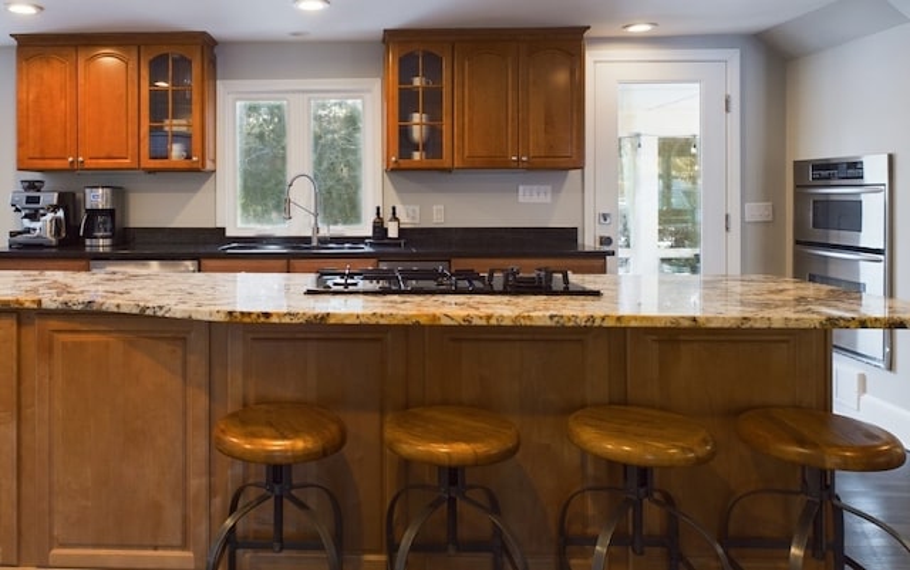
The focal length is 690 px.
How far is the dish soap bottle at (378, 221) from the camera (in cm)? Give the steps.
Edge pixels: (379, 206), (378, 240)
True size ≈ 22.5 cm
Apparent size = √((379 - 378)² + (240 - 206)²) = 34 px
Depth = focal length · true size / apparent size = 690 · 22.5 / 34 = 456.6 cm
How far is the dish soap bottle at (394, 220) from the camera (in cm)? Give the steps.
Edge pixels: (393, 205), (393, 238)
True size ≈ 21.7 cm
Apparent size = 238 - 205 = 33 px
Depth = focal length · true size / apparent size = 690 · 21.7 / 33 = 453.7 cm
